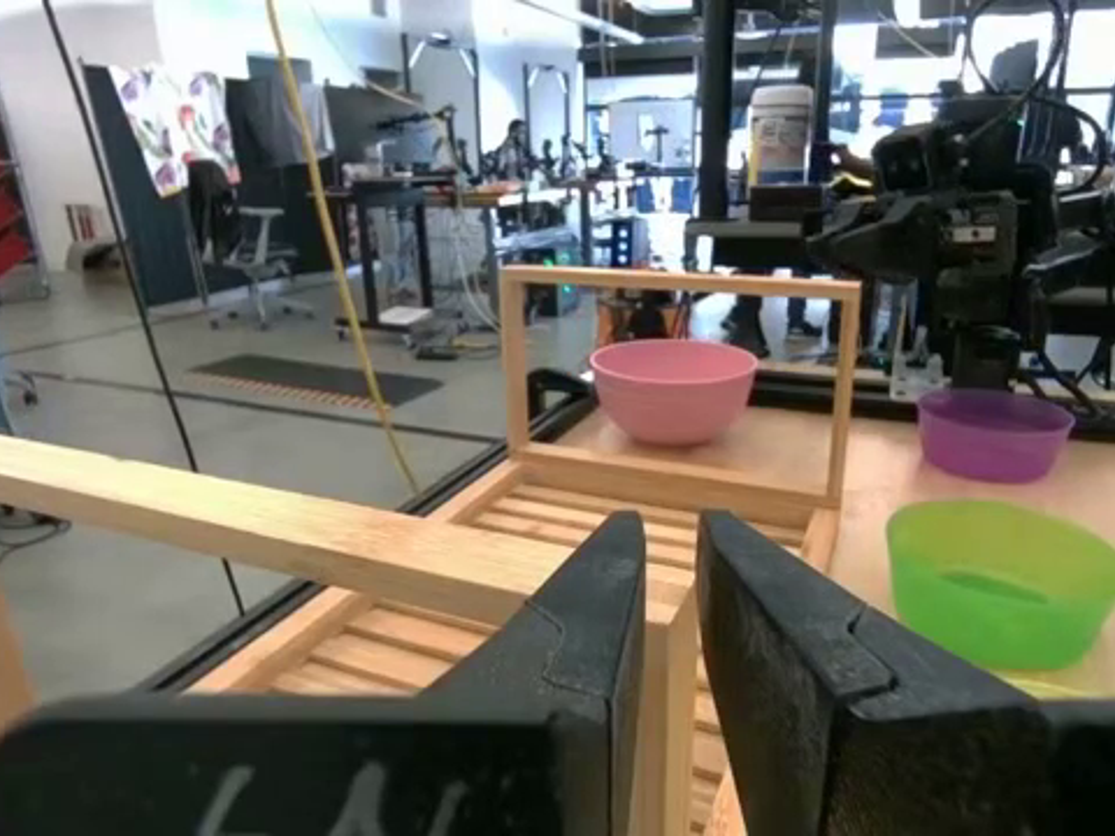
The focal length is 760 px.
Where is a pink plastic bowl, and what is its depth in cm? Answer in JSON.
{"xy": [695, 405], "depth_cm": 61.9}
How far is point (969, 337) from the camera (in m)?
0.693
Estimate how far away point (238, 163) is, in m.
4.131
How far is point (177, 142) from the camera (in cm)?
383.7
